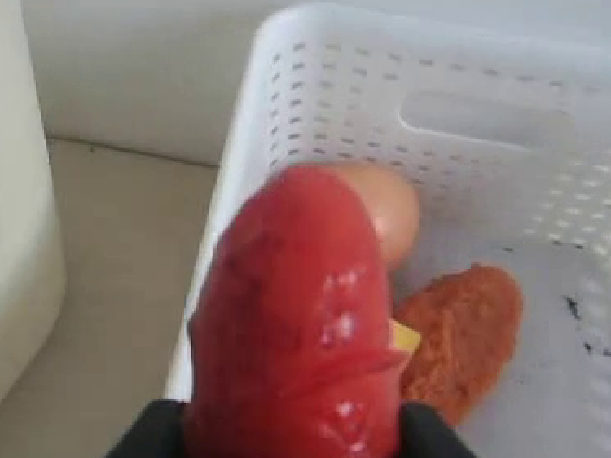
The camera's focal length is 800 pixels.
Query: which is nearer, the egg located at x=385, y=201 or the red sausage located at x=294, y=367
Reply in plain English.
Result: The red sausage is in front.
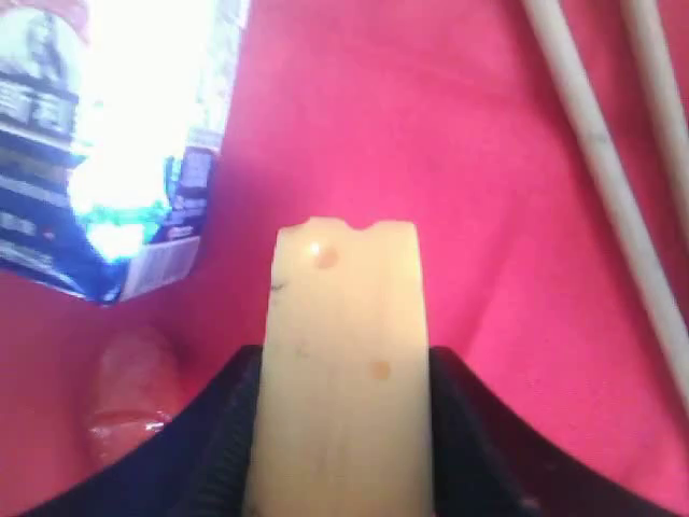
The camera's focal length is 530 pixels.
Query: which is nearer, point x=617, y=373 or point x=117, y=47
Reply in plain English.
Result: Point x=117, y=47 is in front.
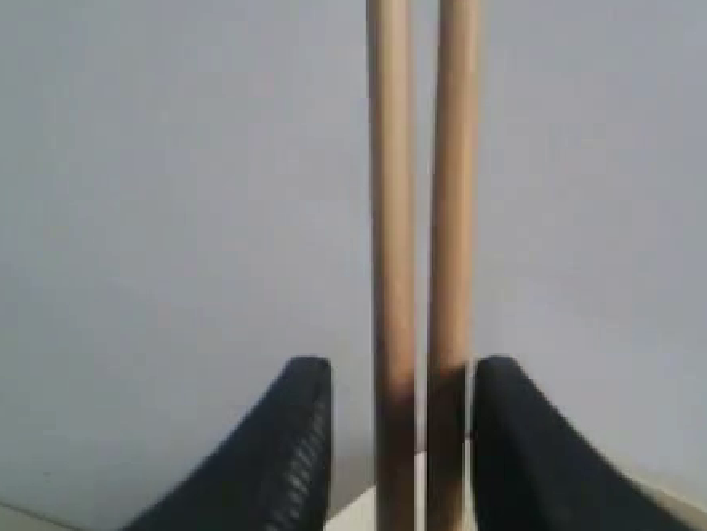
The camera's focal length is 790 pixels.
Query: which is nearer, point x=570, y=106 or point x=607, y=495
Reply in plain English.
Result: Point x=607, y=495 is in front.
